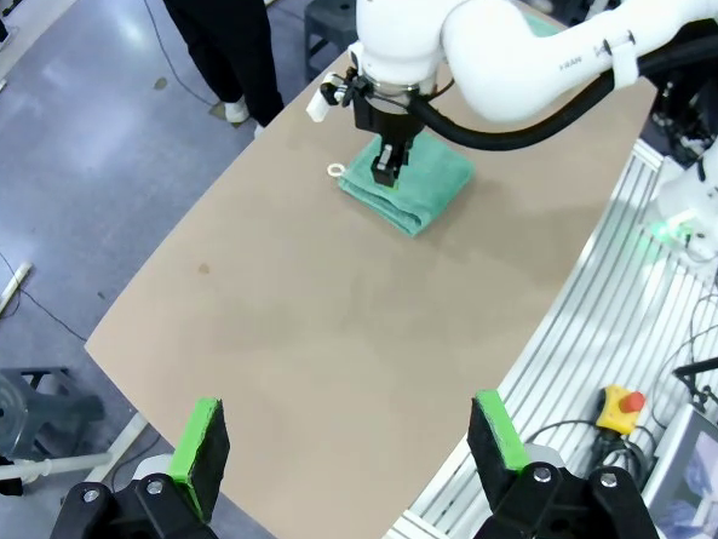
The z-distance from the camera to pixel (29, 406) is 113.2 cm.
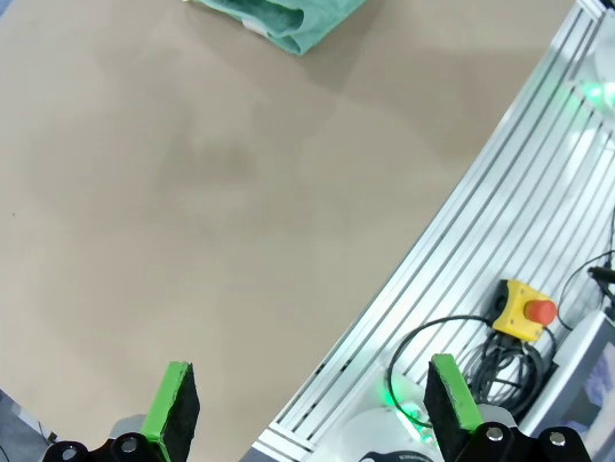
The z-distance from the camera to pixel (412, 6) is 43.3 cm.
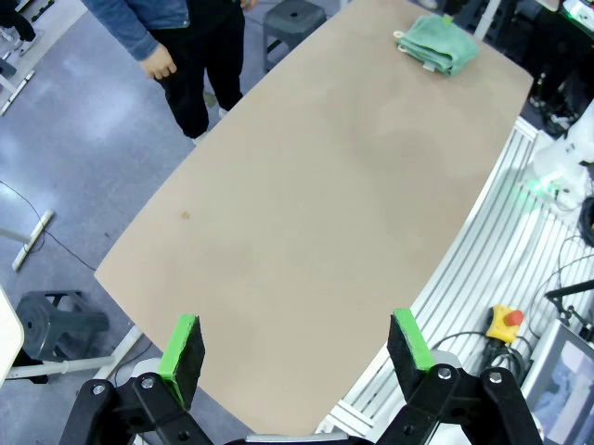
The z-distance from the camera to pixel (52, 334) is 117.7 cm.
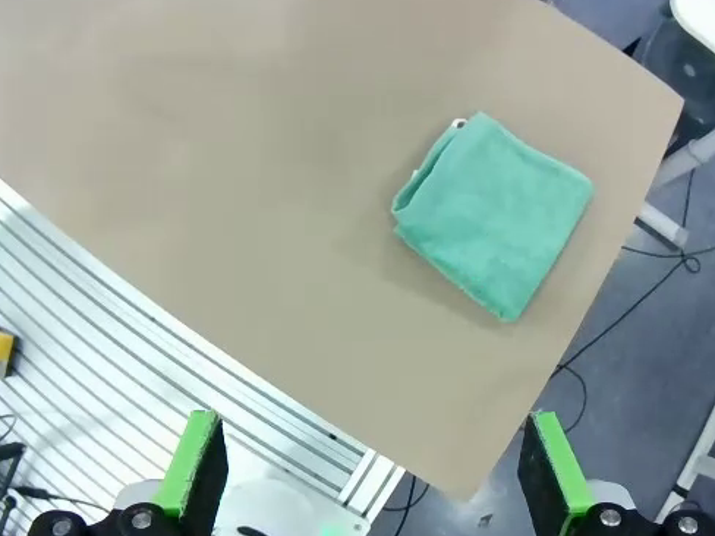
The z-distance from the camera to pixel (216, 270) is 59.2 cm.
